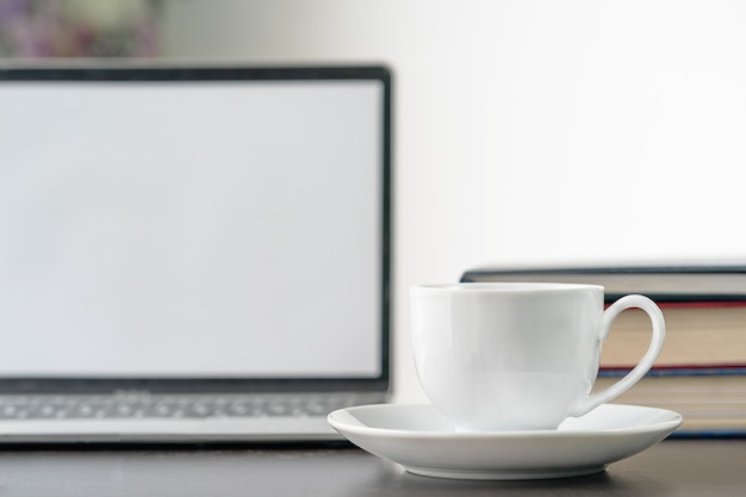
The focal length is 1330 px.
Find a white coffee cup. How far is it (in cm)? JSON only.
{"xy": [518, 352], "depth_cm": 55.3}
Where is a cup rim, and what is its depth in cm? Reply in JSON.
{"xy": [507, 287], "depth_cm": 60.8}
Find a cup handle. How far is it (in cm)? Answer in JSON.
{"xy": [641, 365], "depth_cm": 56.1}
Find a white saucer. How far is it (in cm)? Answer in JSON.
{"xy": [502, 447], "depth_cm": 51.7}
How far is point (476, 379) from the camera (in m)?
0.560
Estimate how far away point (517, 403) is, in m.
0.561
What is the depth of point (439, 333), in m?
0.566
